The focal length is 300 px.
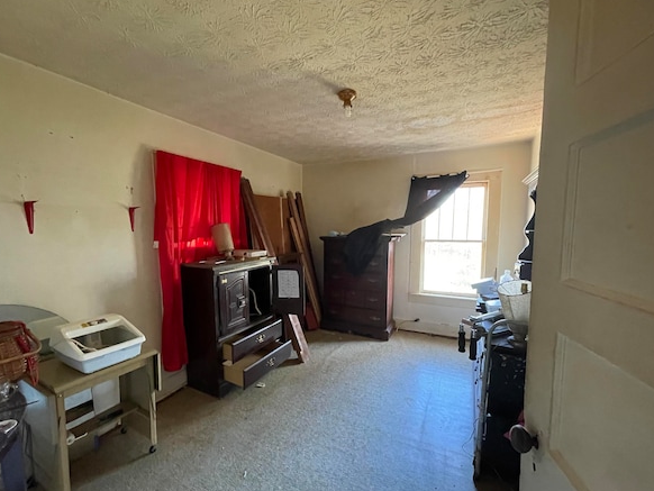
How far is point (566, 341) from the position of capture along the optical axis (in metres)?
0.69

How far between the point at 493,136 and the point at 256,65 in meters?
2.63

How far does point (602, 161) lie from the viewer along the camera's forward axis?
0.60 meters

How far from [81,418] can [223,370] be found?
95cm

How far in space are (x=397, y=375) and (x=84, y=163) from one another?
3117 mm

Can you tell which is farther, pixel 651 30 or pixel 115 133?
pixel 115 133

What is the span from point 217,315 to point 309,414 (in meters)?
1.08

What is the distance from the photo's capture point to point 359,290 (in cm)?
392

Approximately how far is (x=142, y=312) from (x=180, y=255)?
549mm

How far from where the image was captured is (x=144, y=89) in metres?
2.02

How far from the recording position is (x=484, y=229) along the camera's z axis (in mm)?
3758

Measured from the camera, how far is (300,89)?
206cm

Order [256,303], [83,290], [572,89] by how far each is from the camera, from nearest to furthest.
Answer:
1. [572,89]
2. [83,290]
3. [256,303]

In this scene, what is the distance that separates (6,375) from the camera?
124cm

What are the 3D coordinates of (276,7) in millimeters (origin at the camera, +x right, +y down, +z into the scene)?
(-216, -1011, 1290)

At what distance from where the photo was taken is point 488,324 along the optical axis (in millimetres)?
1802

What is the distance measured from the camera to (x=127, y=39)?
1480 millimetres

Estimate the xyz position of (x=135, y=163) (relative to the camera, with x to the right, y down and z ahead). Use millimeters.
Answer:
(-1500, -638, 2288)

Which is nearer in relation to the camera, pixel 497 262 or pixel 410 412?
pixel 410 412

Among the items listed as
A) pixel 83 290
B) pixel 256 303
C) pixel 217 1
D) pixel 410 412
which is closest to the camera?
pixel 217 1

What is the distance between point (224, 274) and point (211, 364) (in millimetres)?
783

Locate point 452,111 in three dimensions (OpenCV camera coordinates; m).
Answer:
(1.02, -1.10, 2.53)

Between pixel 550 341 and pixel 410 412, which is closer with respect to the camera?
pixel 550 341
